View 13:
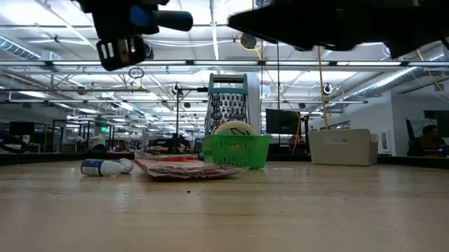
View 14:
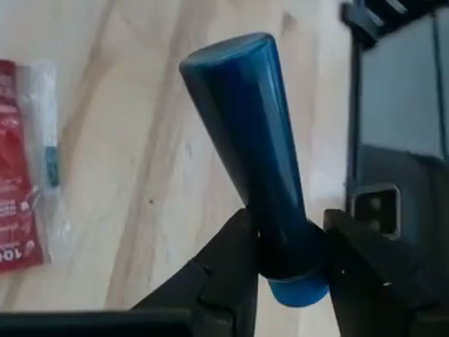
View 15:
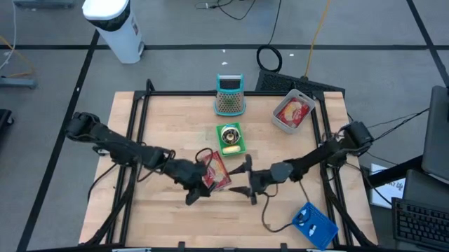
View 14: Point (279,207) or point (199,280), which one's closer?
point (199,280)

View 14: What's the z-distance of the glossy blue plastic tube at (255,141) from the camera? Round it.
3 in

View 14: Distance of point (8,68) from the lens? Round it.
8 in

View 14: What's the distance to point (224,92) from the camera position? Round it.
3 in

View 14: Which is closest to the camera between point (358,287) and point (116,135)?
point (358,287)

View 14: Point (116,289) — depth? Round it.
9 in

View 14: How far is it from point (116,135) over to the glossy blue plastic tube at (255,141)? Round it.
7 in

